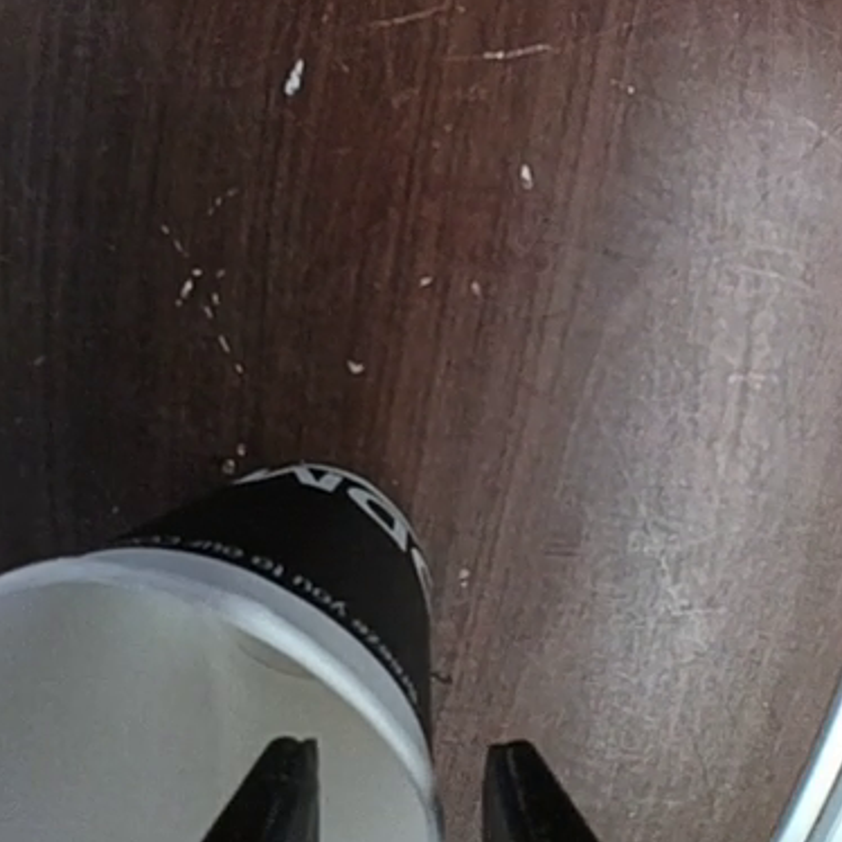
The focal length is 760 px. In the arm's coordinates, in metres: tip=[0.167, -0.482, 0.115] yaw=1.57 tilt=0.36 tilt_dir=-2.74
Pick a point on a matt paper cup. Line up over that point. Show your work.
Matt paper cup: at (100, 692)
Where the gripper would land: (432, 660)
Error right in the picture ≈ -0.064 m
Error up in the picture ≈ -0.012 m
Picture right, in the arm's axes = (cos(yaw), sin(yaw)) = (cos(1.57), sin(1.57)) = (0.001, 1.000)
Picture up, in the arm's axes = (-sin(yaw), cos(yaw)) = (-1.000, 0.001)
Move = error right × picture right + error up × picture up = -0.064 × (0.001, 1.000) + (-0.012) × (-1.000, 0.001) = (0.012, -0.064) m
New position = tip + move = (0.167, -0.482) + (0.012, -0.064) = (0.179, -0.546) m
Distance to move = √(0.012² + (-0.064)²) = 0.065 m
Lined up before moving (within 0.02 m)? 0.065 ≥ 0.02, so no
